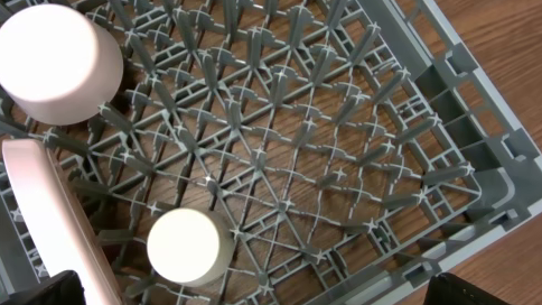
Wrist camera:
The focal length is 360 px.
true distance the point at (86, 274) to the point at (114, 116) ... 7.2 inches
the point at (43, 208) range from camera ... 8.2 inches
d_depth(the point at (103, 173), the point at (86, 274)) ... 7.4 inches
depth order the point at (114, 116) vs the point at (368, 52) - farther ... The point at (368, 52)
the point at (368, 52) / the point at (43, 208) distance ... 14.4 inches
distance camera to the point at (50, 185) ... 8.5 inches
